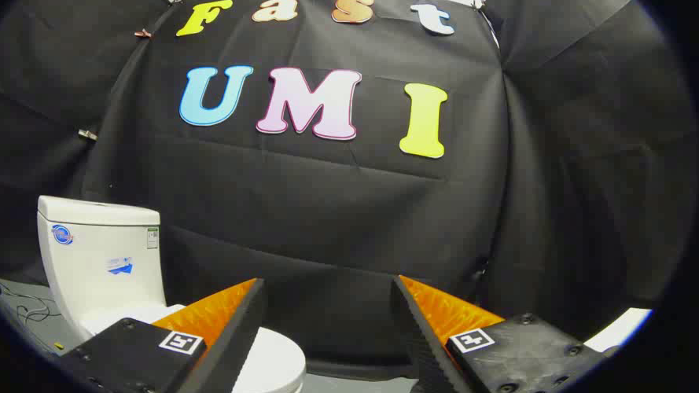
the surface at (x=377, y=78) z-depth (centimeters): 88
the surface at (x=152, y=31) ↔ the surface at (x=377, y=78) distance (centimeters): 153
distance from camera to the surface at (x=461, y=259) (centimeters): 79
the surface at (x=152, y=31) camera depth (centimeters): 92
camera range to the surface at (x=200, y=43) (centimeters): 94
depth to the surface at (x=454, y=63) (centimeters): 88
depth excess of the surface at (x=394, y=67) over the surface at (x=538, y=200) (centimeters): 21
